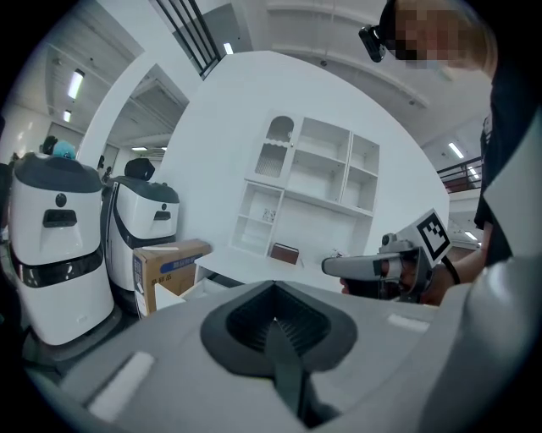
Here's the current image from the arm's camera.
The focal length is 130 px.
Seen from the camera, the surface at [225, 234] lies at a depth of 114.0 cm.
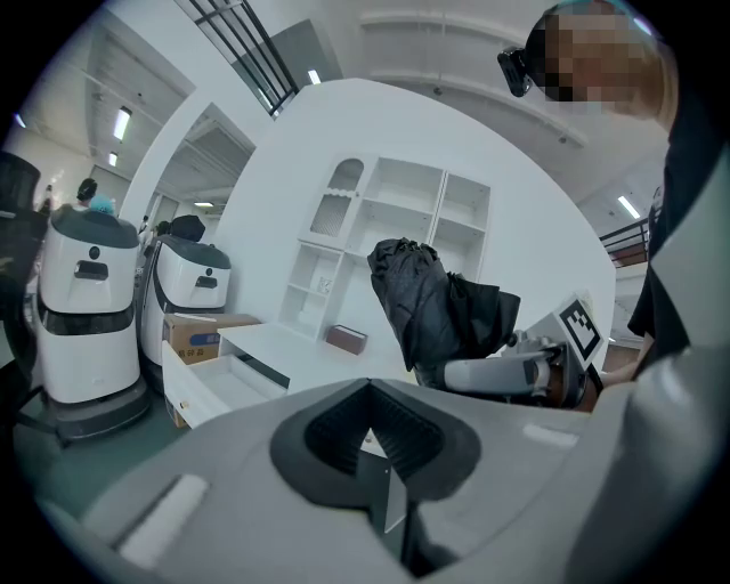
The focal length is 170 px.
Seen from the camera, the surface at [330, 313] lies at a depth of 94.4 cm.
